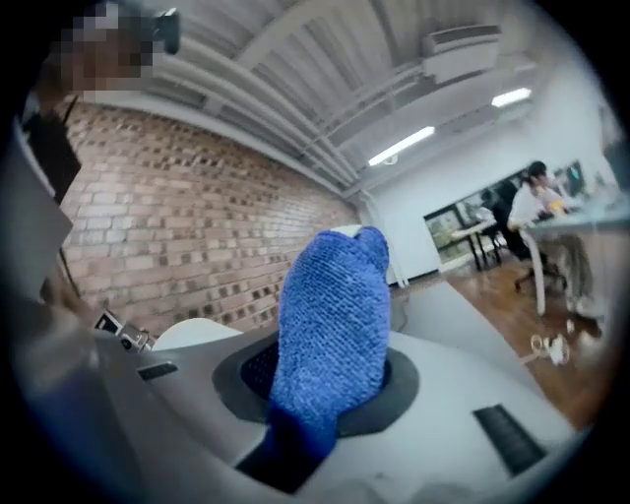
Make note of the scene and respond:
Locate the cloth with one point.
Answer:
(330, 316)

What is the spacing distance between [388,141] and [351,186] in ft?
4.082

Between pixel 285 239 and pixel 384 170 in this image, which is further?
pixel 384 170

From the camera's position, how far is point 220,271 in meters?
0.658

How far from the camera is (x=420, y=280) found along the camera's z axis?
3.067 m

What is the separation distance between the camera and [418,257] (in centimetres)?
307.7

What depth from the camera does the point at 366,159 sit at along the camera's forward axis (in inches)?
115.74

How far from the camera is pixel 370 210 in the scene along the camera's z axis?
348.3cm

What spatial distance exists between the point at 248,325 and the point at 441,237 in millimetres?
4061

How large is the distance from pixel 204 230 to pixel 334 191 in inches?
102.03

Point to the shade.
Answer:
(197, 334)

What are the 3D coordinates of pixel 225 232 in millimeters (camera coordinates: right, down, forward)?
(-499, -98, 752)

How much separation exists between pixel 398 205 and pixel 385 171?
0.896 m

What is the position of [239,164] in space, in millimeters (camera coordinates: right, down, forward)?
(-613, -691, 1028)

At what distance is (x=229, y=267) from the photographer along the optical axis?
704 mm

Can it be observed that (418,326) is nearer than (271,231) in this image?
Yes

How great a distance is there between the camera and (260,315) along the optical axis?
0.737m

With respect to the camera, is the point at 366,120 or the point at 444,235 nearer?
the point at 366,120

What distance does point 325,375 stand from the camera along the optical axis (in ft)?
0.174
